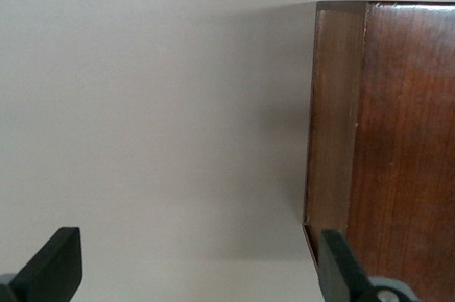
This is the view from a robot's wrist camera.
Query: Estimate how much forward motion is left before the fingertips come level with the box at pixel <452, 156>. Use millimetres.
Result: 220
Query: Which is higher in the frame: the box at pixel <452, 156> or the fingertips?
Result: the box at pixel <452, 156>
